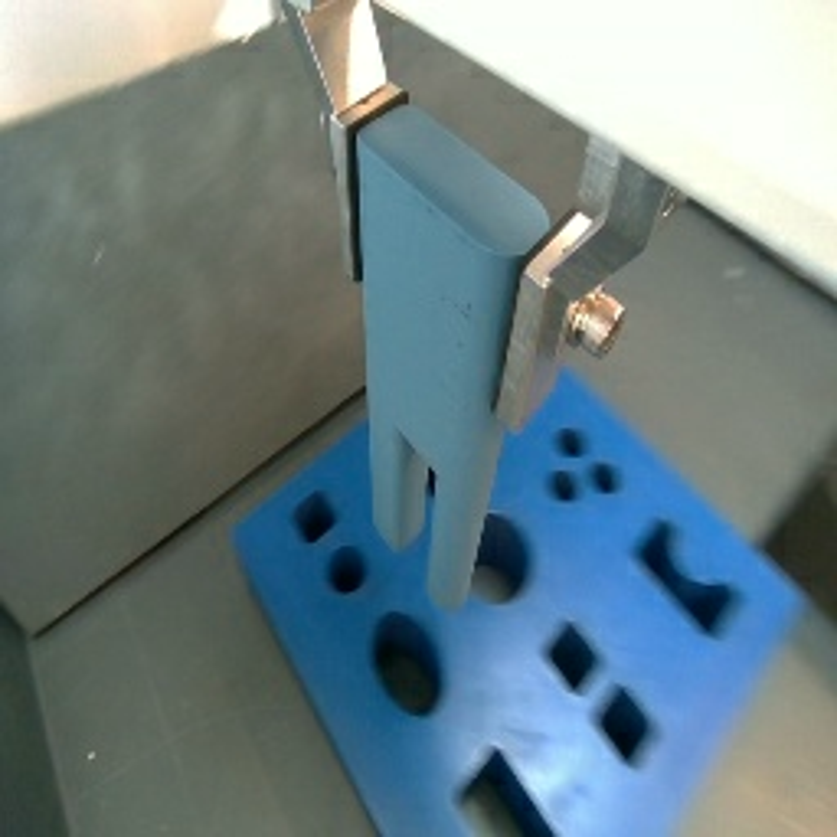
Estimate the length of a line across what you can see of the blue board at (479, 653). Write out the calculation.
Physical span ≈ 22.9 cm
Endpoints: (358, 779), (662, 464)
Span in the image = sqrt((662 - 358)^2 + (779 - 464)^2) = 438 px
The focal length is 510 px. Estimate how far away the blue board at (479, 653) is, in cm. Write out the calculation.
Depth = focal length * physical span / span in the image = 510 * 22.9 / 438 = 26.7 cm
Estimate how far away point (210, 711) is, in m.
0.302
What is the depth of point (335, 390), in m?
0.399
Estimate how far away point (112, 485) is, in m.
0.327
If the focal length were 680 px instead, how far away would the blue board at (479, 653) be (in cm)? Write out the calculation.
Depth = focal length * physical span / span in the image = 680 * 22.9 / 438 = 35.6 cm
